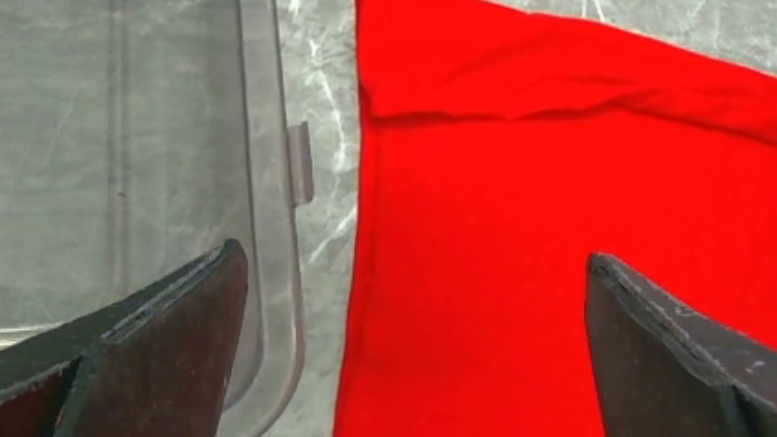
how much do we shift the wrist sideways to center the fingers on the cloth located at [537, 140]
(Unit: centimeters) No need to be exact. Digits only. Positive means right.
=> 6
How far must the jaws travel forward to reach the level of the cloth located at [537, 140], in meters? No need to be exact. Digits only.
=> 0.23
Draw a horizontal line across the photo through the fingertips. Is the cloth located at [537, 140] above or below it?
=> above
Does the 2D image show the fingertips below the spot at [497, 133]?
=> yes
